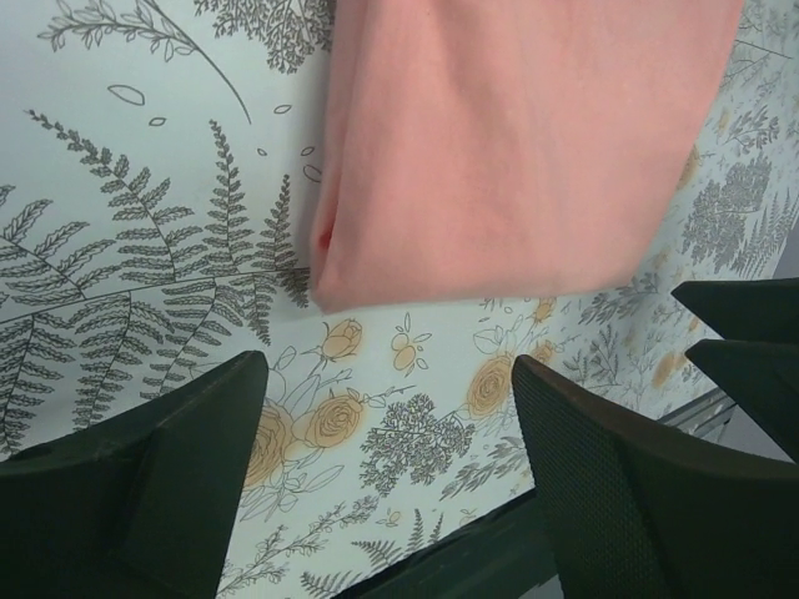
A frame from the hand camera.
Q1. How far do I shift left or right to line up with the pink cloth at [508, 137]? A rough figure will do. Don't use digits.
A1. right four centimetres

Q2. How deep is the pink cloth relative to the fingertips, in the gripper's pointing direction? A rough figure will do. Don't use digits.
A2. seven centimetres

